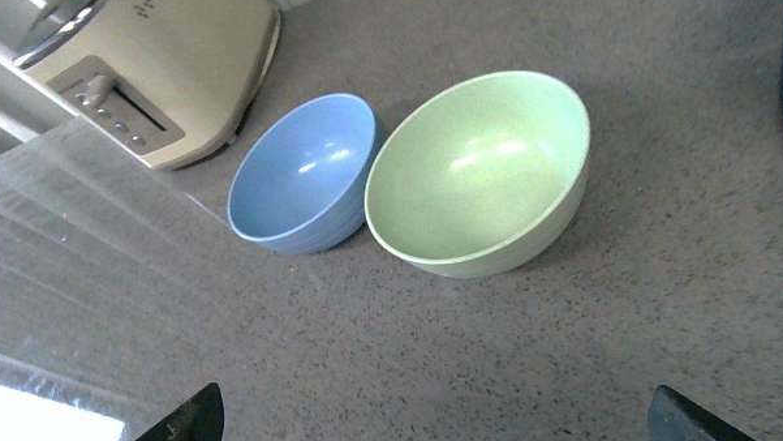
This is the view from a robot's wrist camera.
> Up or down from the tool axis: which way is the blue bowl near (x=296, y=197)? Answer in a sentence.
You'd move down.
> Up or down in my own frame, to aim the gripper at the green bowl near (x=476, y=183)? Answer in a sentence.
Go down.
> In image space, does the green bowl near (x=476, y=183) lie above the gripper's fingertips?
Yes.
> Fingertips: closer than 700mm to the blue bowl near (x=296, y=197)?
Yes
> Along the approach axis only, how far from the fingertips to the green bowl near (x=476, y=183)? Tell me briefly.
About 262mm.
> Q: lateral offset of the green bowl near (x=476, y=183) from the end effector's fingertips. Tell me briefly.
54mm right, roughly.
